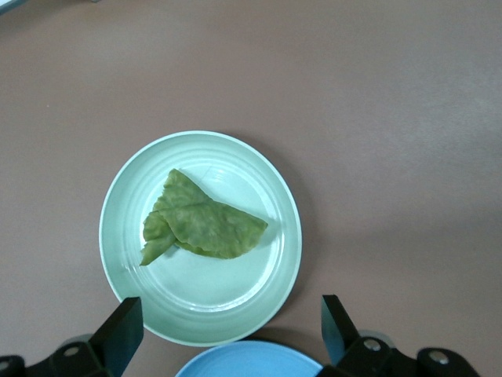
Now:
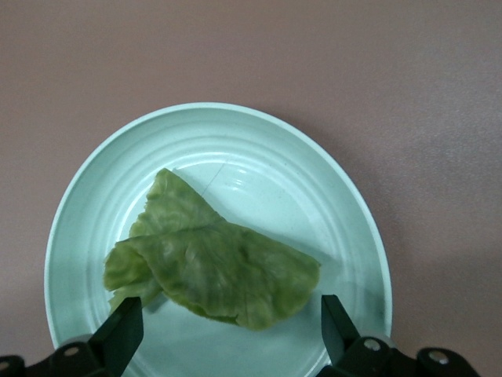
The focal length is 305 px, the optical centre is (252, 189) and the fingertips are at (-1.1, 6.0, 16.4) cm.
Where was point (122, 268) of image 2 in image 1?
[153, 227]
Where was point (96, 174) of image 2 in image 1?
[130, 172]
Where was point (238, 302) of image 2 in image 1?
[220, 243]
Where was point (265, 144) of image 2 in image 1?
[235, 155]
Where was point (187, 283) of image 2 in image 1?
[192, 234]
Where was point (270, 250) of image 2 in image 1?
[238, 216]
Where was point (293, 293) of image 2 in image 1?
[251, 238]
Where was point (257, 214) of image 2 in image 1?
[231, 195]
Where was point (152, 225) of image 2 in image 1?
[167, 203]
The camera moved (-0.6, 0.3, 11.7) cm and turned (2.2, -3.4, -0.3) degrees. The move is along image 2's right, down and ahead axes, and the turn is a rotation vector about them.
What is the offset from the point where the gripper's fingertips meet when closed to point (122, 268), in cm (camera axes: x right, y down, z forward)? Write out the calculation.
Same point in image 1: (153, 227)
Lens distortion: small
With the camera's turn undone = (153, 227) rotated by (-2.2, 3.4, 0.3) degrees = (172, 238)
Disparity in x = 172 - 122 = 50 px
Pixels from centre = 172 - 252 = -80 px
Depth = (focal length · move right - pixels from centre · move ahead) / disparity = (305 · (-0.6) - (-80) · 11.7) / 50 = (-183 - (-936)) / 50 = 753 / 50 = 15.1 cm
Right of the camera = (x - centre x) · depth / focal length = (122 - 252) · 15.1 / 305 = -6.4 cm
Down from the camera = (y - centre y) · depth / focal length = (268 - 189) · 15.1 / 305 = 3.9 cm
Offset = (right, down, depth) - fingertips = (-6.4, 3.9, 15.1) - (-1.1, 6.0, 16.4) = (-5.3, -2.1, -1.3) cm
Between the fingers? no
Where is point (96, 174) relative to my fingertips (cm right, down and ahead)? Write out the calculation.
Same point in image 1: (130, 172)
Lens distortion: small
With the camera's turn undone = (130, 172) rotated by (-2.2, 3.4, 0.3) degrees = (151, 183)
Disparity in x = 151 - 96 = 55 px
Pixels from centre = 151 - 252 = -101 px
Depth = (focal length · move right - pixels from centre · move ahead) / disparity = (305 · (-0.6) - (-101) · 11.7) / 55 = (-183 - (-1181.7)) / 55 = 998.7 / 55 = 18.2 cm
Right of the camera = (x - centre x) · depth / focal length = (96 - 252) · 18.2 / 305 = -9.3 cm
Down from the camera = (y - centre y) · depth / focal length = (174 - 189) · 18.2 / 305 = -0.9 cm
Offset = (right, down, depth) - fingertips = (-9.3, -0.9, 18.2) - (-1.1, 6.0, 16.4) = (-8.2, -6.9, 1.8) cm
Between the fingers? no
